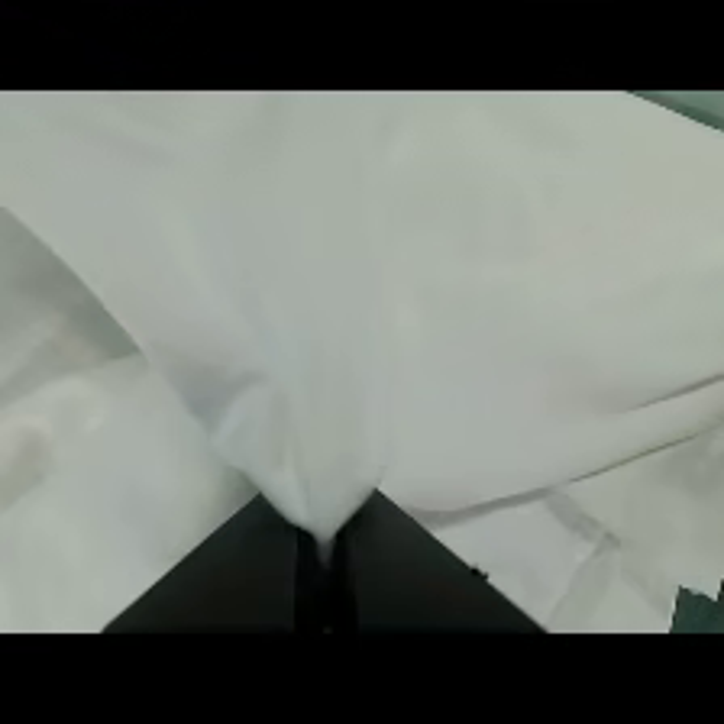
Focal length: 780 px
- is the surface at column 182, row 606 further away than 5 centimetres from cam
(1) No
(2) Yes
- 2
